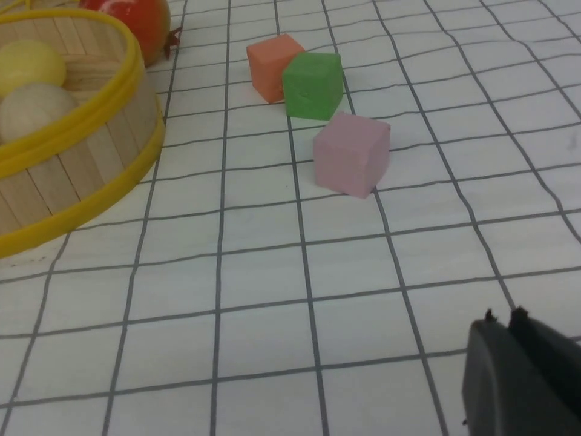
Order pixel (x=80, y=86) and pixel (x=14, y=218) by distance to the camera: which is closest? pixel (x=14, y=218)
How far is pixel (x=413, y=26) from me, looking through this camera, in centimeters? Roughly is fine. 52 cm
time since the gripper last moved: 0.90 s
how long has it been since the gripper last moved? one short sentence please it's been 0.90 s since the gripper last moved.
Could you check if pixel (x=561, y=139) is closer to the camera than 30 cm? (yes/no) no
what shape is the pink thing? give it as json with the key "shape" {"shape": "cube"}
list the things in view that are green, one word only block
Which one is closer to the lens, the buns at (x=27, y=63) or pixel (x=538, y=376), in this image? pixel (x=538, y=376)
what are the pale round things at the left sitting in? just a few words in a yellow-rimmed basket
